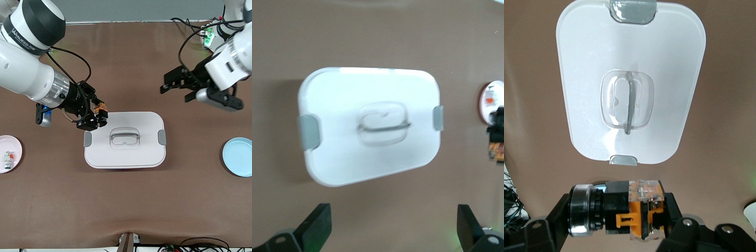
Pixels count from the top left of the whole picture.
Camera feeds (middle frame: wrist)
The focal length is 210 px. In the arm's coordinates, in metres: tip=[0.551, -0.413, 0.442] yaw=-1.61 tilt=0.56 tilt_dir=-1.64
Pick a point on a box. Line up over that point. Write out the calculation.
Box: at (340, 149)
Where the gripper would land: (320, 155)
Gap right in the picture ≈ 0.038 m
Gap up in the picture ≈ 0.007 m
Picture right, in the arm's axes = (cos(yaw), sin(yaw)) = (cos(-1.61), sin(-1.61)) = (-0.039, -0.999)
Picture up, in the arm's axes = (-sin(yaw), cos(yaw)) = (0.999, -0.039)
Move = gap right × picture right + gap up × picture up = 0.038 × (-0.039, -0.999) + 0.007 × (0.999, -0.039) = (0.006, -0.038) m
New position = tip + move = (0.551, -0.413) + (0.006, -0.038) = (0.557, -0.451) m
Length of the move = √(0.006² + (-0.038)²) = 0.038 m
Lined up before moving (within 0.02 m)? 0.038 ≥ 0.02, so no
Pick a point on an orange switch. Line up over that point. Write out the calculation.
Orange switch: at (502, 150)
Where the gripper would land: (320, 155)
Gap right in the picture ≈ 0.173 m
Gap up in the picture ≈ 0.029 m
Picture right, in the arm's axes = (cos(yaw), sin(yaw)) = (cos(-1.61), sin(-1.61)) = (-0.039, -0.999)
Picture up, in the arm's axes = (-sin(yaw), cos(yaw)) = (0.999, -0.039)
Move = gap right × picture right + gap up × picture up = 0.173 × (-0.039, -0.999) + 0.029 × (0.999, -0.039) = (0.022, -0.174) m
New position = tip + move = (0.551, -0.413) + (0.022, -0.174) = (0.573, -0.587) m
Length of the move = √(0.022² + (-0.174)²) = 0.175 m
Lined up before moving (within 0.02 m)? 0.175 ≥ 0.02, so no
